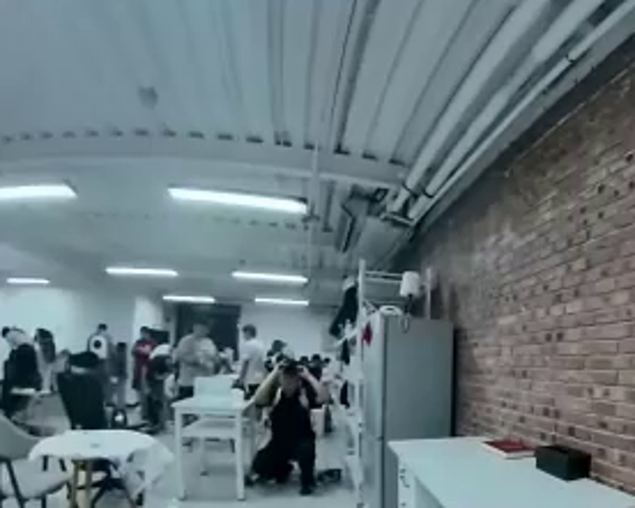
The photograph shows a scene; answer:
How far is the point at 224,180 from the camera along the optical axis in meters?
3.452

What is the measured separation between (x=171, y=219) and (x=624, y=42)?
478.8cm

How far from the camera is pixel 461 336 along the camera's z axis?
2.188 m

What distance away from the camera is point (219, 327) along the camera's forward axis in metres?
5.079

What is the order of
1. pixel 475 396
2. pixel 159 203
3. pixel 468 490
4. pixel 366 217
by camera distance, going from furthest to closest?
pixel 159 203 → pixel 366 217 → pixel 475 396 → pixel 468 490

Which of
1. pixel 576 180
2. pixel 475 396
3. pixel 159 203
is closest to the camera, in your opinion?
pixel 576 180

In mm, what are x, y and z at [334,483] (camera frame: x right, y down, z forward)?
(21, 2041, 2789)

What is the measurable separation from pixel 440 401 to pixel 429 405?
0.090 metres

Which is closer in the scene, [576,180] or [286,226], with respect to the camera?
[576,180]

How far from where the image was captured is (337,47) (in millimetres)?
2011

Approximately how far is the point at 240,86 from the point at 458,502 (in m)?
2.658

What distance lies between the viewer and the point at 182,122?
9.591 feet

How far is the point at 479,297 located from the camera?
200.5cm

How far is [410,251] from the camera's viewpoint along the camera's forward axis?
3.787 metres

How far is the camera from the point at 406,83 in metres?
2.163

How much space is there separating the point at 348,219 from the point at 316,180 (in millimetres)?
784

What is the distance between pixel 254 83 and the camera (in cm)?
242.8

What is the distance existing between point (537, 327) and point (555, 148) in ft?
2.943

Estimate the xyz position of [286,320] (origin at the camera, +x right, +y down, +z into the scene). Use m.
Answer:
(-0.439, 0.888, 4.899)

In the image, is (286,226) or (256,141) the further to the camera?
(286,226)

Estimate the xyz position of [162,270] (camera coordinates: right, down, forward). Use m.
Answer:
(-2.191, 0.165, 5.210)

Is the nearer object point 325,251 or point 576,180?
point 576,180

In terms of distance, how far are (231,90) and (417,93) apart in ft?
4.074
